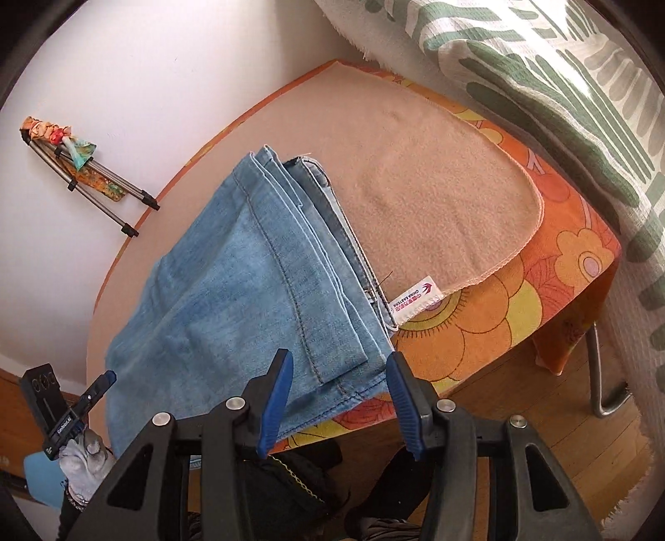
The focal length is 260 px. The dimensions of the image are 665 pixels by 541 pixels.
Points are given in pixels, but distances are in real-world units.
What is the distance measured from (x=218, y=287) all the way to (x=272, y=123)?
0.327m

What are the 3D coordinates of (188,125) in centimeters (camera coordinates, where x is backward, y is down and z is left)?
(-44.2, -38.8, 35.3)

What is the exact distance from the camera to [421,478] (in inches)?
13.67

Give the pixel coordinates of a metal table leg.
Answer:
(594, 368)

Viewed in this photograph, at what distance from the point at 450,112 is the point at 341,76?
0.865ft

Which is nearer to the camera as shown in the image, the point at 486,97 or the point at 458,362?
the point at 458,362

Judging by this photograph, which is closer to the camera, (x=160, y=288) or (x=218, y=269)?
(x=218, y=269)

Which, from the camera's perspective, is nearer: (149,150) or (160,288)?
(160,288)

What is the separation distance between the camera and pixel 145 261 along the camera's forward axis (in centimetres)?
40.4

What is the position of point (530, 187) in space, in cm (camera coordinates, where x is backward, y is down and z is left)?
(-14.4, -7.8, -15.0)

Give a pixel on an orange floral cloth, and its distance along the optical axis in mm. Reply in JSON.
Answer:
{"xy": [520, 300], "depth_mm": 131}

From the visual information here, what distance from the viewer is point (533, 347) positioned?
371mm

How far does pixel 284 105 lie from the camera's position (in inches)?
14.85

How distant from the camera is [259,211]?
195mm

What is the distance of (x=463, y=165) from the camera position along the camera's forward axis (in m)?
0.179

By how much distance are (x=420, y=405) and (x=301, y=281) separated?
115 mm

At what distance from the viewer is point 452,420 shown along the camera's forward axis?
66 millimetres

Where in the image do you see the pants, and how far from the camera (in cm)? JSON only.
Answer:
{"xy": [233, 283], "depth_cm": 19.0}

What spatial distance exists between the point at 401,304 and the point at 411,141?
16.7cm

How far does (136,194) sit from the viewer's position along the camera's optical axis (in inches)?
16.76
